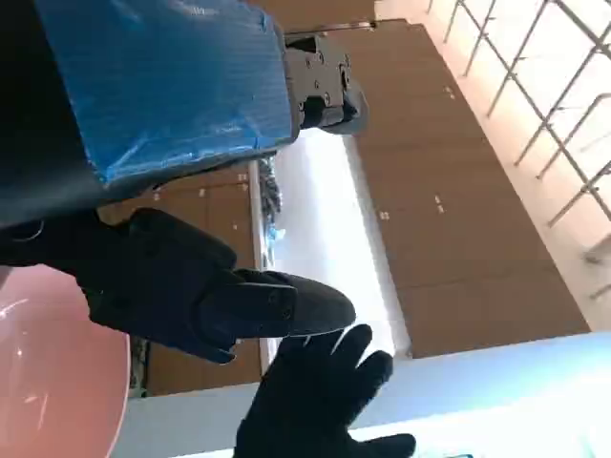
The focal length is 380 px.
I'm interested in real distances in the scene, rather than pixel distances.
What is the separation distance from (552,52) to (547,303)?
7.020ft

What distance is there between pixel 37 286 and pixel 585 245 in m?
3.02

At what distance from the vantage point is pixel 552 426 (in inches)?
42.32

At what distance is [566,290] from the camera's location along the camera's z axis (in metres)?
1.89

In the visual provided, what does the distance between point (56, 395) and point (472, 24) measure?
13.915ft

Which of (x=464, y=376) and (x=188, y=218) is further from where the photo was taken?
(x=188, y=218)

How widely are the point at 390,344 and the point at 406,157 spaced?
1.17 metres

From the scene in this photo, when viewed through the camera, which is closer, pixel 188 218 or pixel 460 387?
pixel 460 387

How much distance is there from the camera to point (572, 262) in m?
2.41

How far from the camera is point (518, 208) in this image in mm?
2154

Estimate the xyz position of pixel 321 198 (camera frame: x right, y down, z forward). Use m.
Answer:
(0.116, -0.221, 2.553)

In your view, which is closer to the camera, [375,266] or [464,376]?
[464,376]

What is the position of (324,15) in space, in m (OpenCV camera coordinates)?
(0.175, -1.899, 3.270)

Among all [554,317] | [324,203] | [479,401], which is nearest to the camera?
[479,401]

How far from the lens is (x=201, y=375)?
1693mm

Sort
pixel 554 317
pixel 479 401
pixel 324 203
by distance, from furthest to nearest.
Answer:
pixel 324 203 → pixel 554 317 → pixel 479 401

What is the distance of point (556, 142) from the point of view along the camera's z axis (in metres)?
2.79

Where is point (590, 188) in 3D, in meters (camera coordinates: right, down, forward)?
(1.978, -0.297, 2.561)

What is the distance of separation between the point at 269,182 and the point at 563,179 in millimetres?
2135

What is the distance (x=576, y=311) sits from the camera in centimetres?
182.7

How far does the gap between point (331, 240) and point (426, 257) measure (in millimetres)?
601

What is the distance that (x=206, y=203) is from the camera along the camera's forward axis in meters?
2.17

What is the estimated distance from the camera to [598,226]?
99.45 inches
